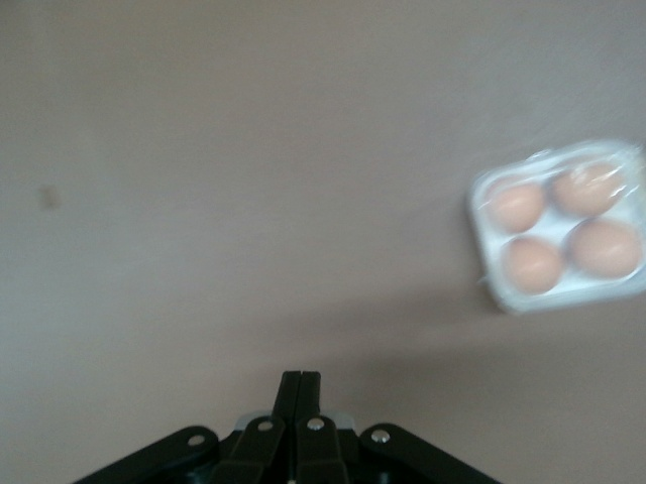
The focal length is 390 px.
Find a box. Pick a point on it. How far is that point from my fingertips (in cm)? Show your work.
Where the fingertips would meet: pixel (301, 394), depth ≈ 16.4 cm
Box: pixel (560, 227), depth ≈ 26.4 cm
Ahead = object depth − fingertip depth = 26.4 − 16.4 = 10.0 cm
Right of the fingertips ≈ 17.0 cm
Down from the fingertips ≈ -7.5 cm
Distance = √(ahead² + right² + down²) = √(10.0² + 17.0² + (-7.5)²) = 21.1 cm
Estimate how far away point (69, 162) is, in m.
0.459
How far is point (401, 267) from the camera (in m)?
0.336
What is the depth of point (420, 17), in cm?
31.2
